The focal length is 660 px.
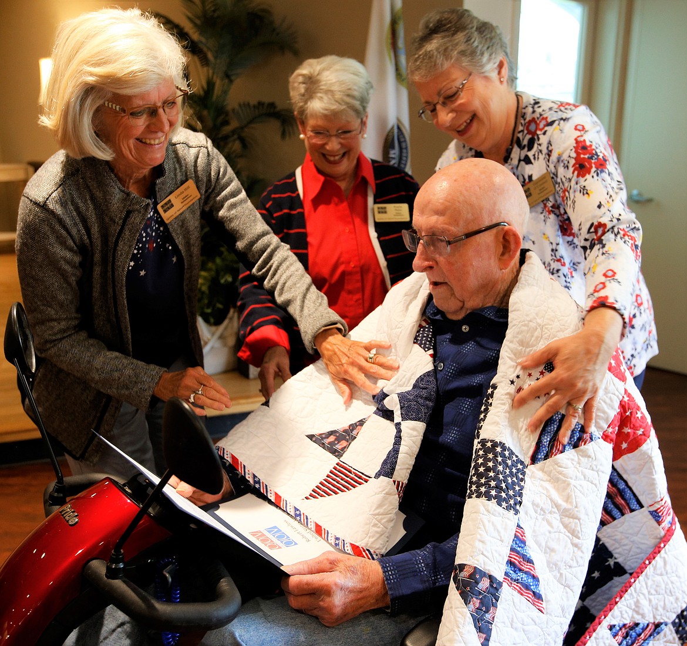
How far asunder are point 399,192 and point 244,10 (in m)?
3.26

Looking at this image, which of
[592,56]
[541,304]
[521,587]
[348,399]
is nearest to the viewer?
[521,587]

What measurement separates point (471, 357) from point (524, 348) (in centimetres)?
16

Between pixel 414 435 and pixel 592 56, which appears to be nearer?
pixel 414 435

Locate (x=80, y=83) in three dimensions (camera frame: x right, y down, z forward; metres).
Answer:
(-0.62, -0.56, 1.55)

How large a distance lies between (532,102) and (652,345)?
0.86 m

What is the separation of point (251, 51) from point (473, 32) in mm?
3429

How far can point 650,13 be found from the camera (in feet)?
16.0

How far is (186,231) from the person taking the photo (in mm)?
1879

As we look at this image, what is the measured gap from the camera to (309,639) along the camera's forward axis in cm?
132

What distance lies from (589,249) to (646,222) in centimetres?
381

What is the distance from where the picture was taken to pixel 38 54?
12.1 ft

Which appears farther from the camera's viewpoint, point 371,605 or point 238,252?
point 238,252

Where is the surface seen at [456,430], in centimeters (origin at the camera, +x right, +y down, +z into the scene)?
(27, 25, 156)

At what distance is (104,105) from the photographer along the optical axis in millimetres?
1616

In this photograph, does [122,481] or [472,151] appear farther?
[472,151]

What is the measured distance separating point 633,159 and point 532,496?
452cm

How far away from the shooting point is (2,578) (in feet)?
3.95

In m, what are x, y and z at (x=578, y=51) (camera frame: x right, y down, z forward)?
(1.88, -2.18, 5.30)

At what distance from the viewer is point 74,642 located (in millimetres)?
1317

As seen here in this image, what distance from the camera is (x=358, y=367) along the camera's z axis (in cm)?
180

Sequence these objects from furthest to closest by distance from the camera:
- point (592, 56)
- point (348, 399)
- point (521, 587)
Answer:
point (592, 56) > point (348, 399) > point (521, 587)

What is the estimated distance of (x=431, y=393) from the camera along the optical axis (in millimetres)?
1641
